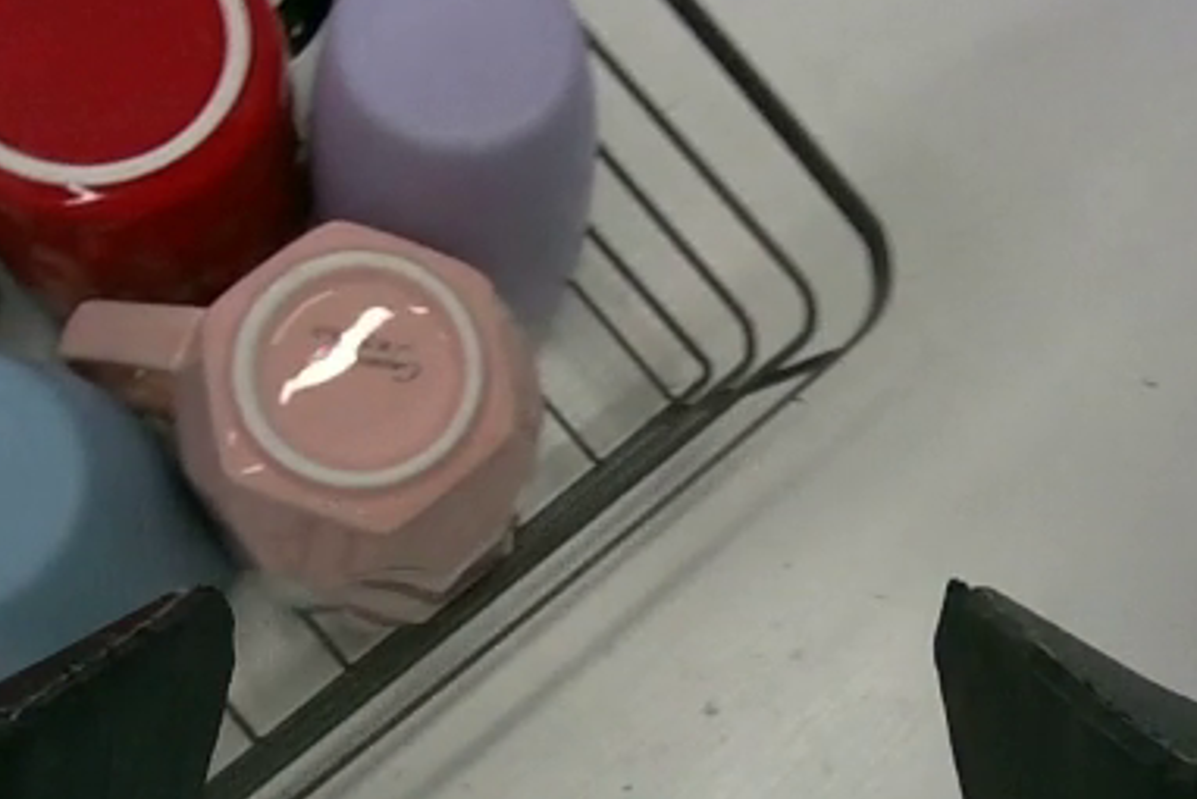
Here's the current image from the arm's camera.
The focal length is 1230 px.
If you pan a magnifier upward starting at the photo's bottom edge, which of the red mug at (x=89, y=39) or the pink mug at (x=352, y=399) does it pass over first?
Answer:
the pink mug
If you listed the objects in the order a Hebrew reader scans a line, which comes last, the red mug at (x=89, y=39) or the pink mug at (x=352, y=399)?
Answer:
the red mug
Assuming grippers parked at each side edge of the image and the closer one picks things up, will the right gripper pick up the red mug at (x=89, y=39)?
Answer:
no
